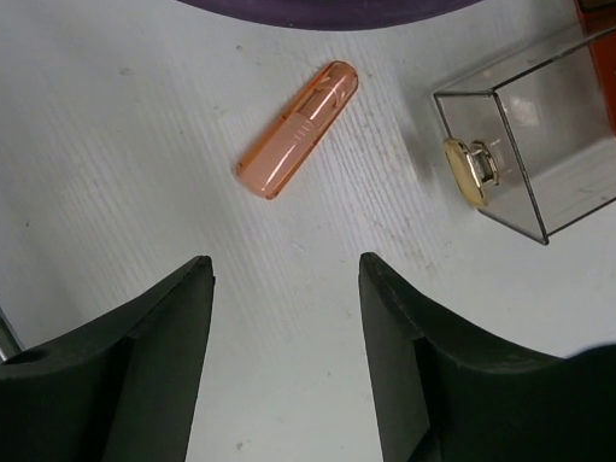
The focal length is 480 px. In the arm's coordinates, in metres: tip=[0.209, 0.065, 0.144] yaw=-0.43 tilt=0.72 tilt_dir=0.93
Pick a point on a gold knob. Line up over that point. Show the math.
Gold knob: pixel (473, 164)
Where the gripper would land: (256, 201)
Error right in the image ≈ 0.104 m
Error up in the image ≈ 0.022 m
Image right, in the arm's axes = (cos(yaw), sin(yaw)) = (cos(-0.43), sin(-0.43)) = (0.909, -0.417)
Image up, in the arm's axes = (-sin(yaw), cos(yaw)) = (0.417, 0.909)
Move = error right × image right + error up × image up = 0.104 × (0.909, -0.417) + 0.022 × (0.417, 0.909) = (0.104, -0.023) m
New position = tip + move = (0.209, 0.065) + (0.104, -0.023) = (0.313, 0.042) m
Length of the move = √(0.104² + (-0.023)²) = 0.107 m
Lined up to begin with (within 0.02 m)? 0.107 ≥ 0.02, so no
